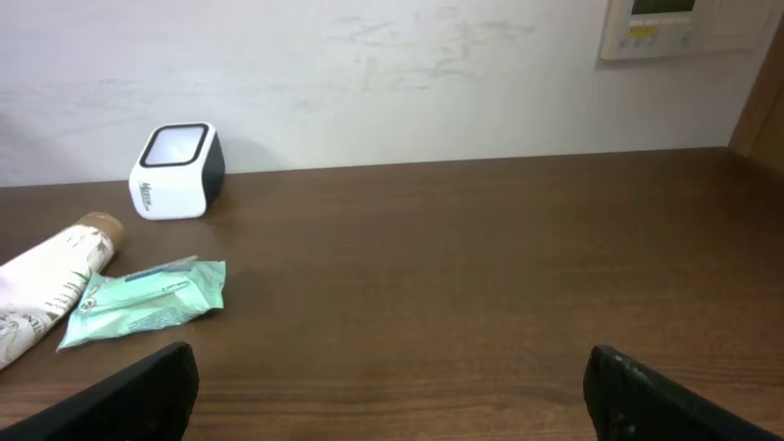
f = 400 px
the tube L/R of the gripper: left
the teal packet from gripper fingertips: 30.6 centimetres
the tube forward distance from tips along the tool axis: 21.9 centimetres
